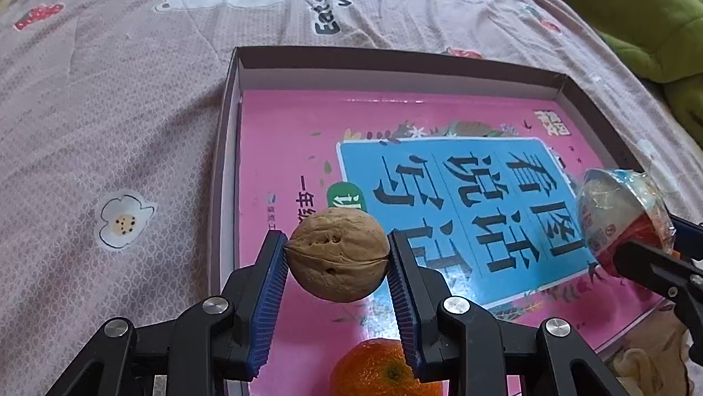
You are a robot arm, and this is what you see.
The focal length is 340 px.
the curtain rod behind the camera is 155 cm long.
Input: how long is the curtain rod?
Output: the curtain rod is 155 cm long.
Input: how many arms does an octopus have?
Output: eight arms
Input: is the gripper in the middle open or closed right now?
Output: partly open, with something between its fingers
Input: What gripper opening do I need for the brown walnut at (337, 252), in cm? Leave out the unit.
Output: 3.3
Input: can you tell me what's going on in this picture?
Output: a black gripper has a walnut between its fingers above a shallow box with a pink and blue book and an orange fruit, all on a patterned sheet.
